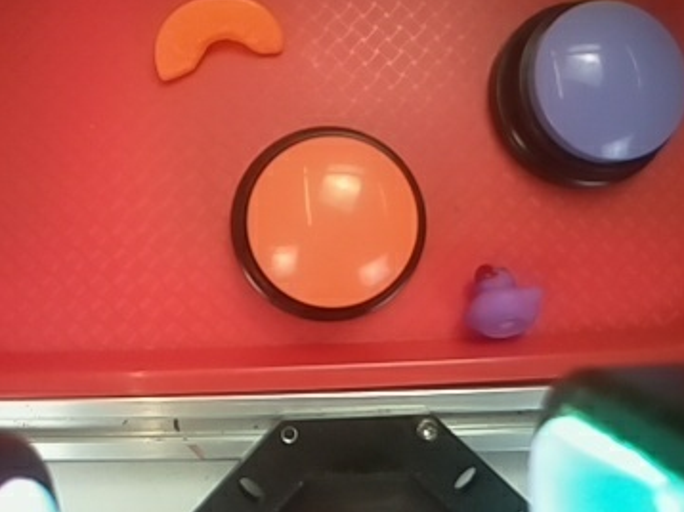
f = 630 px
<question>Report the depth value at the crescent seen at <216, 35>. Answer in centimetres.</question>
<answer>It's roughly 28.5 centimetres from the lens.</answer>
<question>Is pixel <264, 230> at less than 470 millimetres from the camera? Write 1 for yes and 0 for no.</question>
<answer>1</answer>
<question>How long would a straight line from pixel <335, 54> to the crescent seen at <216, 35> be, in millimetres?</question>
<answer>They're about 56 millimetres apart.</answer>
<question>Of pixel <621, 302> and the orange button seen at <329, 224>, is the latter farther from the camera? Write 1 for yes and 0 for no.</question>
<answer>0</answer>
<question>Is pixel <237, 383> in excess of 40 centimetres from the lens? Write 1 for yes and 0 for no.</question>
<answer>0</answer>
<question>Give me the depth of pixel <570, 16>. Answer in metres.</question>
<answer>The camera is 0.277 metres from pixel <570, 16>.</answer>
